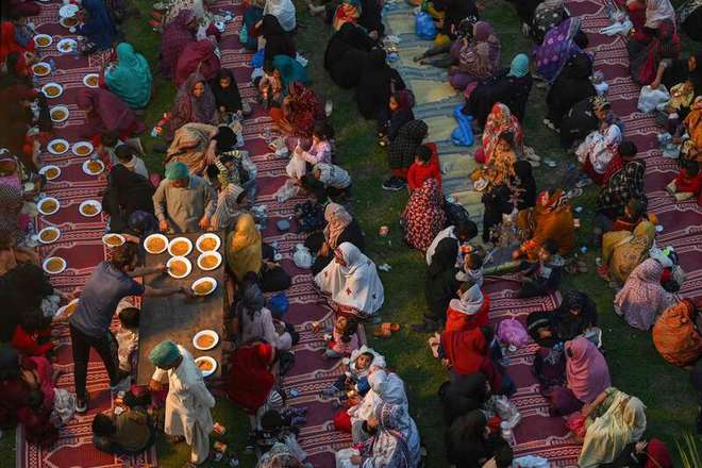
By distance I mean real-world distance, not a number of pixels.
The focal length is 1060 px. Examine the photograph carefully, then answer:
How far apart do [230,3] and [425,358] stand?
7615 millimetres

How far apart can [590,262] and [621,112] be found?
121 inches

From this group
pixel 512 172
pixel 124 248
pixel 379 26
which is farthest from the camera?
pixel 379 26

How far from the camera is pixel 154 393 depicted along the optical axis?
11.4 meters

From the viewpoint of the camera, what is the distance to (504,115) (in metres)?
14.6

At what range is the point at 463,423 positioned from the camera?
1137 cm

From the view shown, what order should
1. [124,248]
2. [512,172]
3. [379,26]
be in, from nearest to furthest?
1. [124,248]
2. [512,172]
3. [379,26]

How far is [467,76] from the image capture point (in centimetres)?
1605

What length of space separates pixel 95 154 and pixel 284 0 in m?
3.84

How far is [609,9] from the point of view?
1747 cm

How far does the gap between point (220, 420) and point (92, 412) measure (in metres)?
1.49

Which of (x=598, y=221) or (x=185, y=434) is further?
(x=598, y=221)

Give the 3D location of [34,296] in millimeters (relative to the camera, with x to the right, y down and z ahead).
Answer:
(-3800, 747, 12734)

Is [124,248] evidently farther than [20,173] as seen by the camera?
No

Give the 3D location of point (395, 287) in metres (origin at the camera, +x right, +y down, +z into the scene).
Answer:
(0.57, 0.69, 13.68)

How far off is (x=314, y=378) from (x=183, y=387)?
231 cm

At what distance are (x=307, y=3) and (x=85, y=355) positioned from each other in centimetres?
801

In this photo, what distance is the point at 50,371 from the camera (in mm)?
12234

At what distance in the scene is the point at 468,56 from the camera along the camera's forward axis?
15898 mm

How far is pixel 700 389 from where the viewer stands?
12367mm

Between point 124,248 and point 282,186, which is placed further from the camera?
point 282,186

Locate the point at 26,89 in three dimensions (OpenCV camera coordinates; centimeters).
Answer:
(-448, -199, 1462)

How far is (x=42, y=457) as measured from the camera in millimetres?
11852
